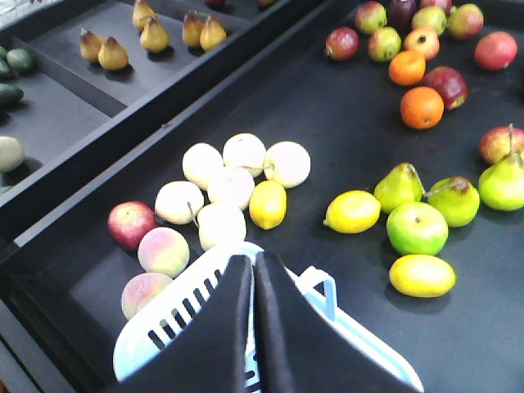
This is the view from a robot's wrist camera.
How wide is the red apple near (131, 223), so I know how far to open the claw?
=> 7.3 centimetres
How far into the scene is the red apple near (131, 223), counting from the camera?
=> 64.8 centimetres
